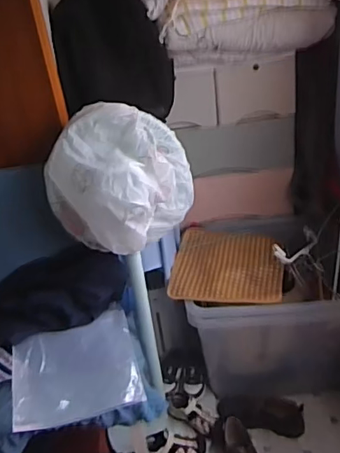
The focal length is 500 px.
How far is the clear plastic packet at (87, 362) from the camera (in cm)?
140.4
